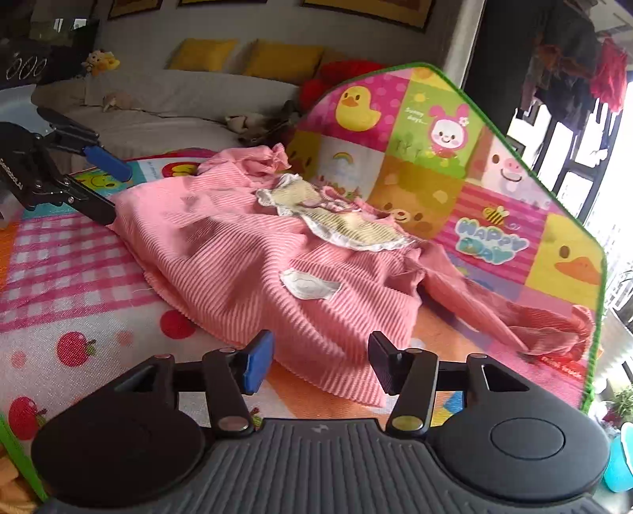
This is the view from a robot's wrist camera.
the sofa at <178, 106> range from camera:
1.33 meters
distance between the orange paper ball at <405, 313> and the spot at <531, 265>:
Orange paper ball not found
